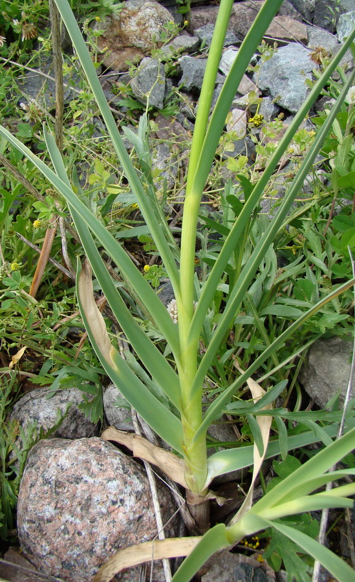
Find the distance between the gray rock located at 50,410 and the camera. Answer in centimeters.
60.8 cm.

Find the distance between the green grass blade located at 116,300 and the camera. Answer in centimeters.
43.5 cm.

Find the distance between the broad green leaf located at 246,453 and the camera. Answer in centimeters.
46.7 cm.

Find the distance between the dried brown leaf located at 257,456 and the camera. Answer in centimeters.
45.4 cm.

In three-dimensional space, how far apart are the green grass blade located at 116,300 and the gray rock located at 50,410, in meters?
0.232 m.

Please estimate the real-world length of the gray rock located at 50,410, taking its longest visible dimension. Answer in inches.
3.7 in.

